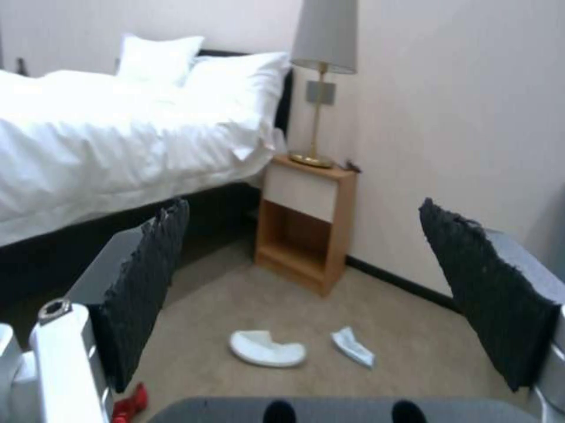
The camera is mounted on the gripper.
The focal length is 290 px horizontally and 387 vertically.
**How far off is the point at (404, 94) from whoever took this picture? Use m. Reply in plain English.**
Looks like 1.46 meters.

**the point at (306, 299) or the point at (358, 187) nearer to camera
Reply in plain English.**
The point at (306, 299) is the nearer one.

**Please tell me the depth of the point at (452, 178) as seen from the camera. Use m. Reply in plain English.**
I'd estimate 1.38 meters.

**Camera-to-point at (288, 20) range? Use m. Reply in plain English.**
The depth is 1.71 meters.

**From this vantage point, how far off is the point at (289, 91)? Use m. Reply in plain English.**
Roughly 1.76 meters from the viewpoint.

